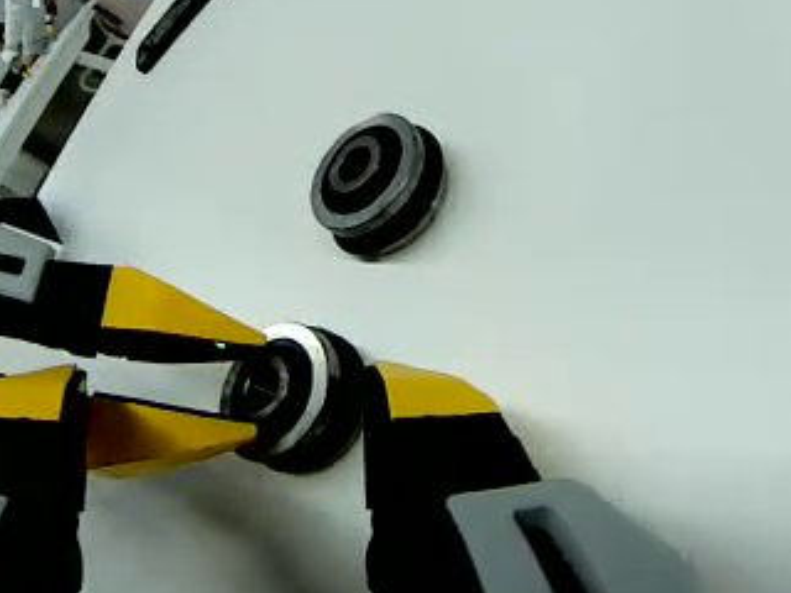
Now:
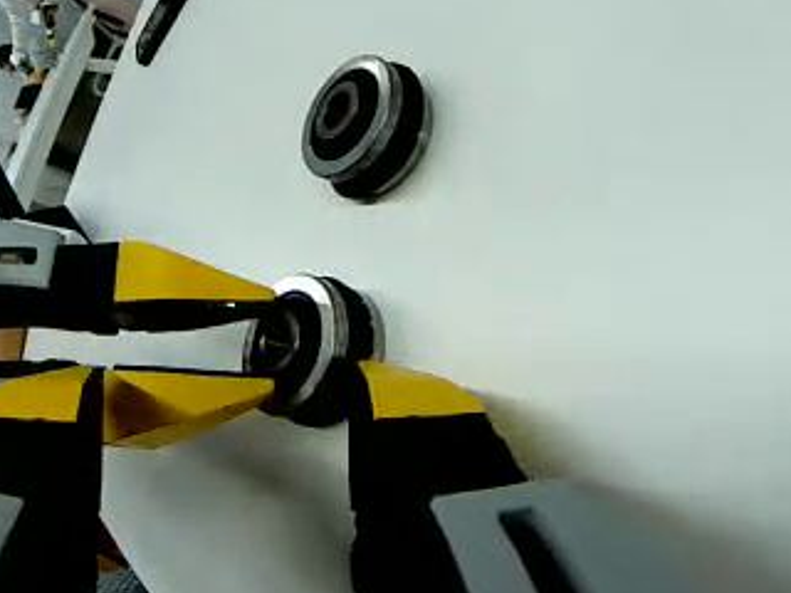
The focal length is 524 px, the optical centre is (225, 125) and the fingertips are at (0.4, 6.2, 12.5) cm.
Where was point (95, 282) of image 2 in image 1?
[82, 303]
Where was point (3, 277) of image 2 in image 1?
out of view
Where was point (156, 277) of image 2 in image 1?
[147, 307]
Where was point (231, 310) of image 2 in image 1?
[219, 350]
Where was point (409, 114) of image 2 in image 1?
[427, 181]
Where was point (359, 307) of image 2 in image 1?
[354, 361]
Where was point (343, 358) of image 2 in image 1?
[332, 410]
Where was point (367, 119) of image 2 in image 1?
[385, 180]
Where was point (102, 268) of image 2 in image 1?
[92, 289]
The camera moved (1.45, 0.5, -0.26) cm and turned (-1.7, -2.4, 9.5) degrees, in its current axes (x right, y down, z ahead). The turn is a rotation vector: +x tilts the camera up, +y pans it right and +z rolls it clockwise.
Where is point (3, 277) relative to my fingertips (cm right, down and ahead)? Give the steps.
Match in image 1: out of view, so can't triangulate
Estimated depth ≈ 15.2 cm
Right of the camera ≈ -7.1 cm
Down from the camera ≈ 4.9 cm
Offset = (right, down, depth) − fingertips = (-7.1, 4.9, 15.2) − (0.4, 6.2, 12.5) = (-7.5, -1.3, 2.7) cm
Between the fingers? no
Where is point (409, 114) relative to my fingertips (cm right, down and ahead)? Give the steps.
Match in image 1: (427, 181)
Lens distortion: too large to triangulate
Estimated depth ≈ 14.4 cm
Right of the camera ≈ 5.3 cm
Down from the camera ≈ -0.3 cm
Offset = (right, down, depth) − fingertips = (5.3, -0.3, 14.4) − (0.4, 6.2, 12.5) = (4.9, -6.5, 1.9) cm
Between the fingers? no
